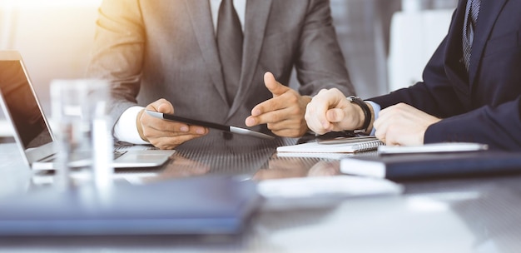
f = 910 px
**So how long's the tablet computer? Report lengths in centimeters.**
roughly 22 cm

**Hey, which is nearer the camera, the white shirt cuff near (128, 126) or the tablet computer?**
the tablet computer

